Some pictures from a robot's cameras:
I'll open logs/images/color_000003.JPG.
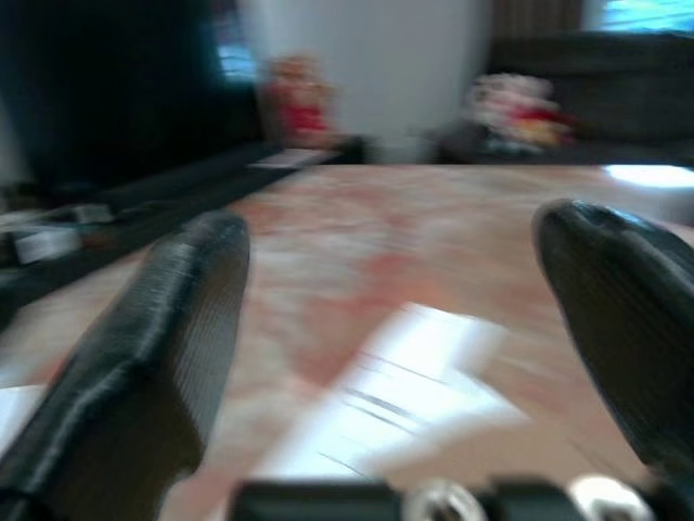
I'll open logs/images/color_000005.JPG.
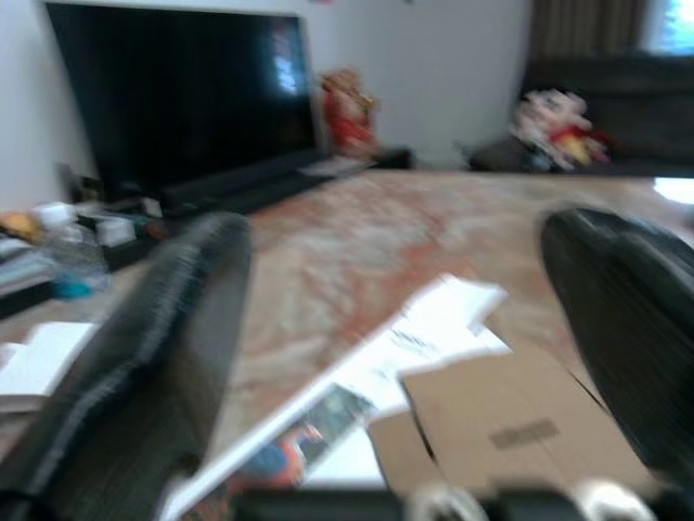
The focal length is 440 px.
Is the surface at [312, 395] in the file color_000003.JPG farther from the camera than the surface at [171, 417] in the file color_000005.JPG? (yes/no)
yes
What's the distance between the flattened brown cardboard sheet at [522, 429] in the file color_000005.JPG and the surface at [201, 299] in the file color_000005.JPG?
23.1 cm
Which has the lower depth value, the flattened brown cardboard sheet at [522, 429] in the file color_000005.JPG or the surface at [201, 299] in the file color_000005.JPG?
the surface at [201, 299] in the file color_000005.JPG
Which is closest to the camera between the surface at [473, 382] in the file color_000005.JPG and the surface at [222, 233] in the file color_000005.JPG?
the surface at [222, 233] in the file color_000005.JPG
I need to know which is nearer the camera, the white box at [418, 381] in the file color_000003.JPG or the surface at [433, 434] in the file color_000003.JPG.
the surface at [433, 434] in the file color_000003.JPG
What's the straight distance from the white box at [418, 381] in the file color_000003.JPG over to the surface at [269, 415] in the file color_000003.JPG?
10.8 cm
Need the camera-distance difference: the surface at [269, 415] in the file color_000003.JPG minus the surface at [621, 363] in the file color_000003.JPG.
23.1 cm
